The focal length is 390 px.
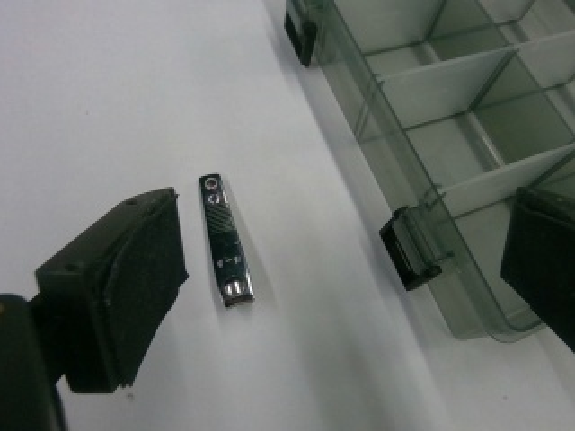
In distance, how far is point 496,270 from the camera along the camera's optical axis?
0.519 ft

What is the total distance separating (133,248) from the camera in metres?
0.078

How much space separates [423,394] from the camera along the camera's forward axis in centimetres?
14.0

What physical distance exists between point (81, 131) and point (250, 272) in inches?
3.90

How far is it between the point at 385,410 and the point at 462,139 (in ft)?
0.414

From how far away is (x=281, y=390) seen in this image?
13.9 cm

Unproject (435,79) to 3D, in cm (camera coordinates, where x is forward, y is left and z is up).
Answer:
(15.4, -6.0, 5.5)

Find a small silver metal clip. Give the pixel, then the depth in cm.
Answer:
[227, 239], 15.1 cm

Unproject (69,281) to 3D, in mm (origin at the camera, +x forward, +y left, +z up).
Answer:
(66, 35, -11)

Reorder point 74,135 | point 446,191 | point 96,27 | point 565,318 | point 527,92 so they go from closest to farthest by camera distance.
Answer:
point 565,318, point 446,191, point 527,92, point 74,135, point 96,27

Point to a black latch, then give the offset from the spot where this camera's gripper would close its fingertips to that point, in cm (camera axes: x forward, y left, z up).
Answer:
[408,248], offset (2.5, -2.6, -0.5)

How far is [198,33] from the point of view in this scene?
20.3cm

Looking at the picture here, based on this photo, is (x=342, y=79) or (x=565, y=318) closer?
(x=565, y=318)

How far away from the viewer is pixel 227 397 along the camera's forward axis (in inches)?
5.42

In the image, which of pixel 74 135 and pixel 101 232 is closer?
pixel 101 232

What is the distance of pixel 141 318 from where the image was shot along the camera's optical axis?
0.264 ft

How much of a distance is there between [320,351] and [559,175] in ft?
0.384

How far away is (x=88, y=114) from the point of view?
0.597ft

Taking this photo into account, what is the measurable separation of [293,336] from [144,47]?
157mm

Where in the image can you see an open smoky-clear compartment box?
(344,54)
